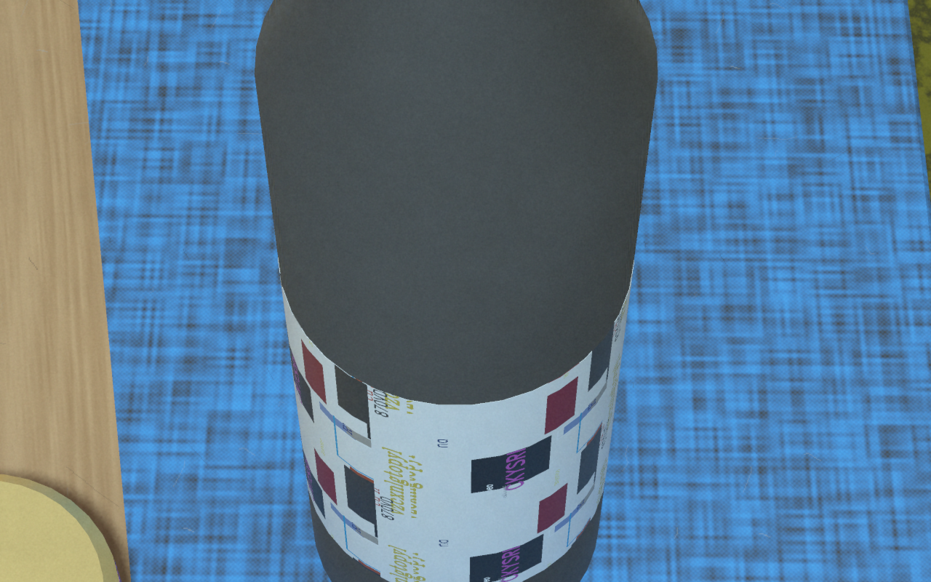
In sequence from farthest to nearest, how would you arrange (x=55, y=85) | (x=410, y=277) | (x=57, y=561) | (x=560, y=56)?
(x=55, y=85), (x=57, y=561), (x=410, y=277), (x=560, y=56)

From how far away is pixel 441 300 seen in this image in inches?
19.54

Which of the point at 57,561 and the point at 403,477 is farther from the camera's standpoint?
the point at 57,561

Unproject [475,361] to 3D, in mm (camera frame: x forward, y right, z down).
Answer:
(521, 2, 16)

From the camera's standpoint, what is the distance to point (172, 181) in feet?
2.478

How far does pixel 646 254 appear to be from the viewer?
74.2 centimetres

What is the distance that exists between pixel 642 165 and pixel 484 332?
0.169ft

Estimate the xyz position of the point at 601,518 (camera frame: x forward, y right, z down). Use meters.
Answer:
(0.694, 0.042, 0.070)

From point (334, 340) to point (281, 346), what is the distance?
192 millimetres

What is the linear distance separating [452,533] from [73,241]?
20.5 centimetres

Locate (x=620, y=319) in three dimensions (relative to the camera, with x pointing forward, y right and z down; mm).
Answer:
(557, 38, 7)

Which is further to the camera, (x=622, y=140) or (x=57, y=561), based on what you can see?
(x=57, y=561)

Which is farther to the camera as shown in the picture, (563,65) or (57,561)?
(57,561)

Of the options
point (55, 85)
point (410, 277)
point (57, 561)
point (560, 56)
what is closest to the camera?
point (560, 56)

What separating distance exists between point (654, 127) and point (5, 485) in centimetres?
25.1

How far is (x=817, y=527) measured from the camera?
69.2 centimetres

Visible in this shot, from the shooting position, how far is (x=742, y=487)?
0.699 metres

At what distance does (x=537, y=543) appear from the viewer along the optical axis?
622mm

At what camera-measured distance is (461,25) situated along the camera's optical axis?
0.447 m

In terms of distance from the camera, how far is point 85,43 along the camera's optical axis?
0.784 metres

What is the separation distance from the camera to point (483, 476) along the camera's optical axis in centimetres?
57.3

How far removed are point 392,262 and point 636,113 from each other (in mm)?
61
